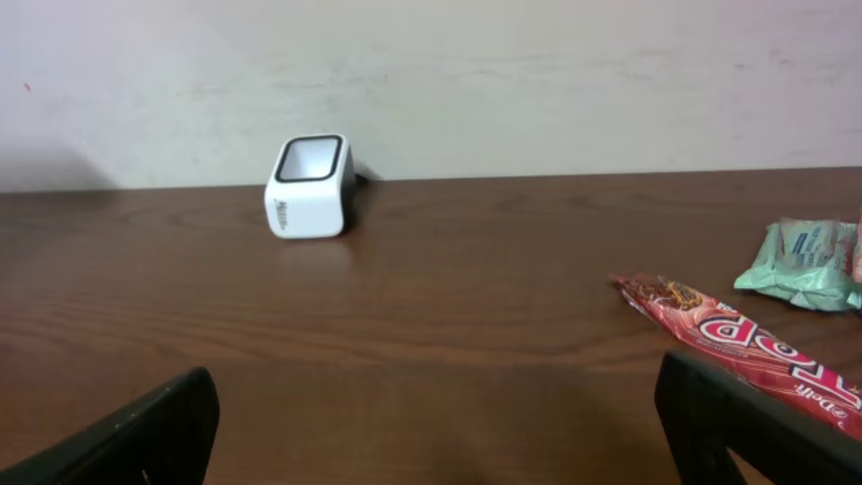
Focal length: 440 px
<question>How far in the gripper's pointing direction does the pale green packet lie beyond the fingertips? Write numbers in words.</question>
<answer>Two hundred twenty-four millimetres.</answer>
<question>Is the pale green packet rightward of where the gripper currently is? Return a boolean.</question>
<answer>True</answer>
